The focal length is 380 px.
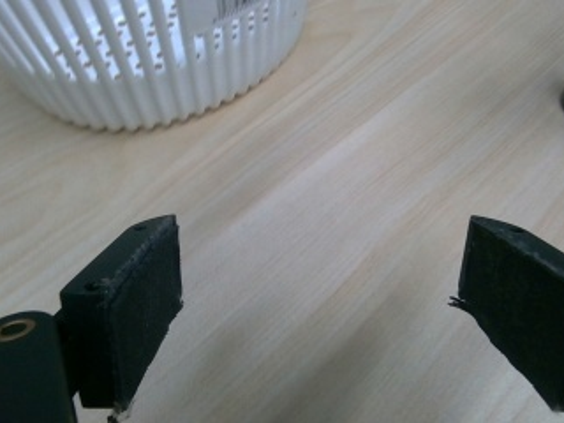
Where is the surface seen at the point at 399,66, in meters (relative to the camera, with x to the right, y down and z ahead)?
(0.061, -0.076, 0.197)

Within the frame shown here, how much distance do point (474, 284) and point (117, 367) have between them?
0.078 metres

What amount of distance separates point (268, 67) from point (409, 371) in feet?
0.454

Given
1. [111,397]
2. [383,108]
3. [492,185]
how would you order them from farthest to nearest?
[383,108]
[492,185]
[111,397]

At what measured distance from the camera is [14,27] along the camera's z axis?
4.87 inches

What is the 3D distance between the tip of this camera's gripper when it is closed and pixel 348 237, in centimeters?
3.6

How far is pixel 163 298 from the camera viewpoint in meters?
0.084

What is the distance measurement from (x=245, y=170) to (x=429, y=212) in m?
0.077

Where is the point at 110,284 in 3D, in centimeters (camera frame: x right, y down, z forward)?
(-2.9, 1.2, 6.5)

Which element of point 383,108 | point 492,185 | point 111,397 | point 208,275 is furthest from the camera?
point 383,108

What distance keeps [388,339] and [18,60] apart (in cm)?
16.3

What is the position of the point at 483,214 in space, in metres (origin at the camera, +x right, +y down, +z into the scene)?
(0.082, 0.001, 0.153)

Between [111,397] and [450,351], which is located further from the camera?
[450,351]

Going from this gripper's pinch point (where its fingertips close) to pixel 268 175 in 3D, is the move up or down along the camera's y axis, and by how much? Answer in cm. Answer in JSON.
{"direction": "up", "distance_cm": 2.3}

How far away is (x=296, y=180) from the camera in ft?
0.522

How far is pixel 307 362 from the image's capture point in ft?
0.406

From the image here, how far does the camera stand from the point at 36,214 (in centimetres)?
14.8

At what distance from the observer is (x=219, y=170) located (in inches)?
6.33

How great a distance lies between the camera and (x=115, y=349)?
2.54 inches

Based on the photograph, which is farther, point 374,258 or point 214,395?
point 374,258

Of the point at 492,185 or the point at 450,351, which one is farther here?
the point at 492,185

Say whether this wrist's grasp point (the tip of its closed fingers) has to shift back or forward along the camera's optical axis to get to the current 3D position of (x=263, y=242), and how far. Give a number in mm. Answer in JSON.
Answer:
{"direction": "forward", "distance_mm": 31}

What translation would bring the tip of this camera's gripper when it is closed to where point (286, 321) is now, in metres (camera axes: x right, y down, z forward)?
(-0.010, 0.030, 0.017)

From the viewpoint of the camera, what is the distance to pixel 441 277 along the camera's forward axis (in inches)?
5.48

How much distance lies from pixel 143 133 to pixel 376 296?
0.391 ft

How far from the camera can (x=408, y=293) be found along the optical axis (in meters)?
0.136
